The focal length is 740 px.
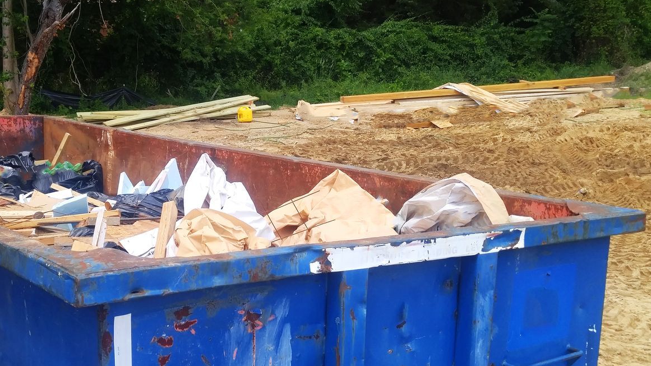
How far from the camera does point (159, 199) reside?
16.0 feet

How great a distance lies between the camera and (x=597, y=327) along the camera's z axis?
280 centimetres

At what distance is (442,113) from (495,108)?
106 centimetres

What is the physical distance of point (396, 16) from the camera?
2761 centimetres

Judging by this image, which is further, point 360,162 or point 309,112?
point 309,112

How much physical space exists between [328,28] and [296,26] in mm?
1435

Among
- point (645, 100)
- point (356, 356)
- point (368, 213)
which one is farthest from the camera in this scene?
point (645, 100)

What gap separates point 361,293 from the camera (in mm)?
2127

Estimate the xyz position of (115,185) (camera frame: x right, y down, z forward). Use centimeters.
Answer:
(-188, 2, 645)

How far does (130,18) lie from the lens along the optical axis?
20842 millimetres

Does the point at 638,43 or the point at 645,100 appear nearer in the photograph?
the point at 645,100

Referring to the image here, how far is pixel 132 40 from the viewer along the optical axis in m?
21.6

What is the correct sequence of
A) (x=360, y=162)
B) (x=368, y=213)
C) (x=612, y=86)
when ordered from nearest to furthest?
(x=368, y=213) < (x=360, y=162) < (x=612, y=86)

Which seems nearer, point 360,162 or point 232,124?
point 360,162

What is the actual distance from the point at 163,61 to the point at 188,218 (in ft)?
66.3

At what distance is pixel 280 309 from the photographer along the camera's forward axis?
2052mm

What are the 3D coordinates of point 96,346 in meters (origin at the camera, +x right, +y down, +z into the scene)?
(-0.57, 0.40, 1.76)

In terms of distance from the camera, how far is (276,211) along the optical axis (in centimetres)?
344

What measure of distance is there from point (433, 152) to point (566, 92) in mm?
6840

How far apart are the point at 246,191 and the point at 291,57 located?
20273mm

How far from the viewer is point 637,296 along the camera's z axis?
19.5 feet

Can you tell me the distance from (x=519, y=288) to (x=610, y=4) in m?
22.5

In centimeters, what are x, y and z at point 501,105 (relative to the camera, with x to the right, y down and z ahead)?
(340, -149, 1492)
